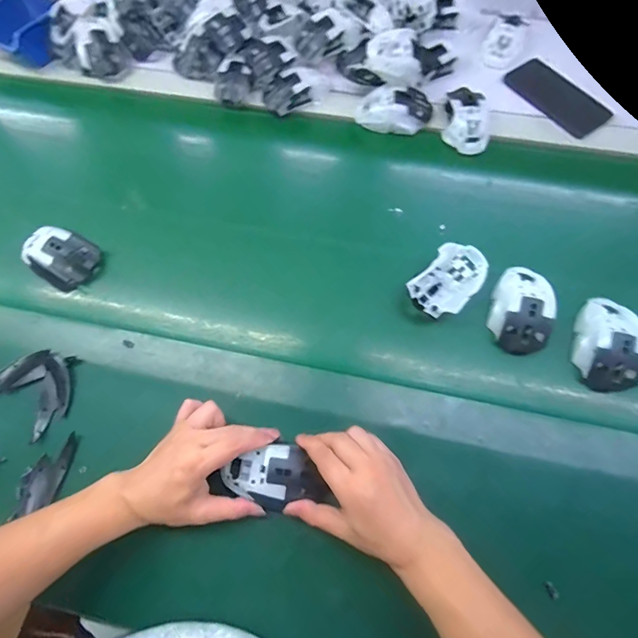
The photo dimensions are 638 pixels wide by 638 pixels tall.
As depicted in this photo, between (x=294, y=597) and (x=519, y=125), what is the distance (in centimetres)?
71.1

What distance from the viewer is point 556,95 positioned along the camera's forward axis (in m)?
0.599

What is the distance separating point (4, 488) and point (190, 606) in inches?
9.83

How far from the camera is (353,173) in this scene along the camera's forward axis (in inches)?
29.50

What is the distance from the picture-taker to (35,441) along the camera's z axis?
43.9 cm

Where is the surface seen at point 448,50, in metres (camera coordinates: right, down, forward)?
(0.206, -0.428, 0.604)

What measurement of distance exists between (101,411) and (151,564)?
0.179 meters

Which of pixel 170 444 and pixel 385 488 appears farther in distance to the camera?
pixel 170 444

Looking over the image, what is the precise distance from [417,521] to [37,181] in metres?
1.200

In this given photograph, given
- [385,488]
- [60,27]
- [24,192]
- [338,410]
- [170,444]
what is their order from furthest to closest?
1. [24,192]
2. [60,27]
3. [338,410]
4. [170,444]
5. [385,488]

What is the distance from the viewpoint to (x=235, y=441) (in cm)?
37.9

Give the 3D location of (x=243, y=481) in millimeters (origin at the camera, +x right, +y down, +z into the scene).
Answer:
(-80, 172, 400)

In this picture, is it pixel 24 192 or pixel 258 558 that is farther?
pixel 24 192

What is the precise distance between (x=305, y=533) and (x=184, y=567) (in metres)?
0.131

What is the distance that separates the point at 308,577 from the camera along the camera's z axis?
412 mm

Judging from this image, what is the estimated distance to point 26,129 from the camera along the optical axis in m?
0.862

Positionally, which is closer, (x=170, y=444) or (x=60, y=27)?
(x=170, y=444)

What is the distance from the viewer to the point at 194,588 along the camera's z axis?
1.309 ft

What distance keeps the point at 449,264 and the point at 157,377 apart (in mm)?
395

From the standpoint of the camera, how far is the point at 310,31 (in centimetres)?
58.9

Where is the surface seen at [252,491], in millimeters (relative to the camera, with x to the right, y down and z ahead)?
(-69, 179, 393)

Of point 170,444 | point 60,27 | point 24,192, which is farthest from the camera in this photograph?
point 24,192

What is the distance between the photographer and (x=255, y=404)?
1.464ft
